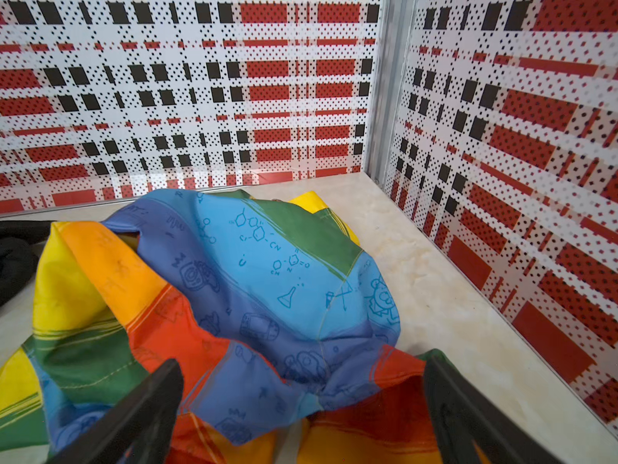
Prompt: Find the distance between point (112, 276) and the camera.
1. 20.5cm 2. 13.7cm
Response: 2. 13.7cm

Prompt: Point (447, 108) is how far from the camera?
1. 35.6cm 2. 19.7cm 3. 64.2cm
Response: 1. 35.6cm

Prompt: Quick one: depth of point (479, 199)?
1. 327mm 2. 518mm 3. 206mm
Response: 1. 327mm

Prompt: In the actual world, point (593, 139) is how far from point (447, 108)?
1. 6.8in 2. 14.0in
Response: 1. 6.8in

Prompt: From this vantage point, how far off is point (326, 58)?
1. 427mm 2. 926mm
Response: 1. 427mm

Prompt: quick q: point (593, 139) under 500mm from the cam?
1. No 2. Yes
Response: 2. Yes

